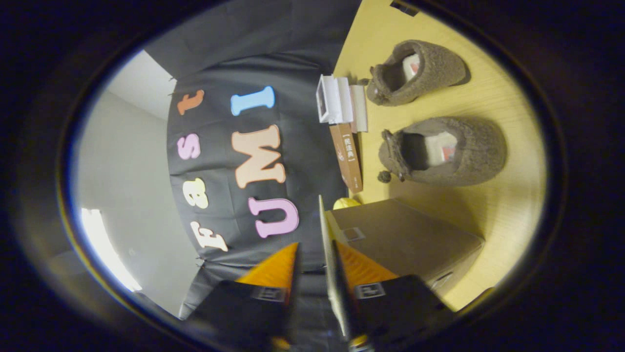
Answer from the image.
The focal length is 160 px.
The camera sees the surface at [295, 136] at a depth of 88.9 cm.
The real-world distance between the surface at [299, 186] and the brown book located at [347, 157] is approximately 47.6 cm.
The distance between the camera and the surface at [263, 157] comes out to 90.0 cm.
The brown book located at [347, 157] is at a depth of 52.3 cm.
